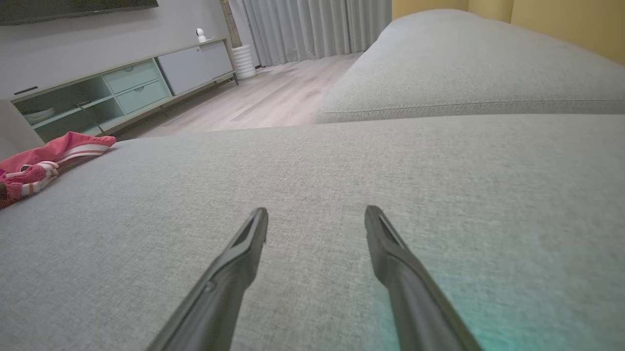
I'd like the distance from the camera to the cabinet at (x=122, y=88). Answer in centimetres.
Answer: approximately 170.0 centimeters
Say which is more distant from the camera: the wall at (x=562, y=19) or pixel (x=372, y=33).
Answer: pixel (x=372, y=33)
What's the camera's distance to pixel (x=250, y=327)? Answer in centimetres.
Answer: approximately 9.6 centimeters
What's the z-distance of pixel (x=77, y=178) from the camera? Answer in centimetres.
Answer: approximately 29.4 centimeters
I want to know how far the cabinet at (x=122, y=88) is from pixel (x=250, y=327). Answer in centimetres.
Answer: approximately 226.0 centimeters
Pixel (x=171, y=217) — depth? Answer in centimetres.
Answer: approximately 16.9 centimeters
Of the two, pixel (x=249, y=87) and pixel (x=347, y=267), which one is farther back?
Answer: pixel (x=249, y=87)
